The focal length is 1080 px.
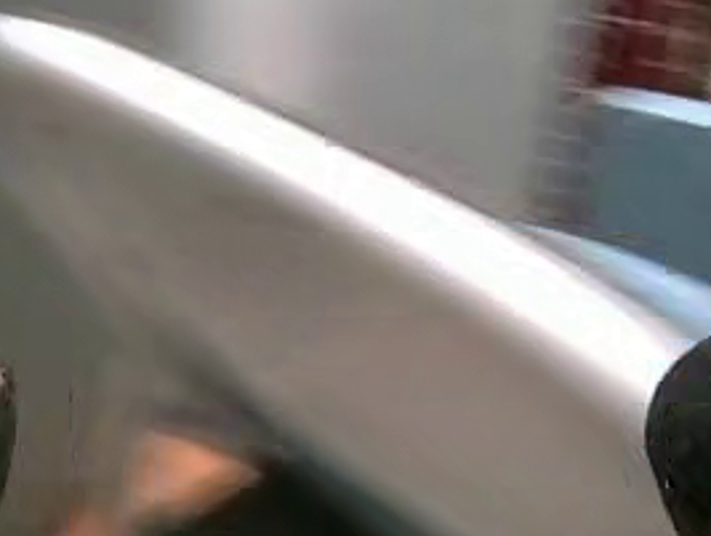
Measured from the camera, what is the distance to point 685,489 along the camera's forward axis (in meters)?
0.099

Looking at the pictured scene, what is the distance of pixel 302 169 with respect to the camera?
22.4 cm

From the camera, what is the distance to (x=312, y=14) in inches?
33.59

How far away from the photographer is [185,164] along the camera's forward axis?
0.242 metres

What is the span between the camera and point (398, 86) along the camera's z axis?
0.850 metres

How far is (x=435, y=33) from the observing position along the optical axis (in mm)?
826

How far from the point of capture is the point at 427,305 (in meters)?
0.215

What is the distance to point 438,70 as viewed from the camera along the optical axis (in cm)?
83.4
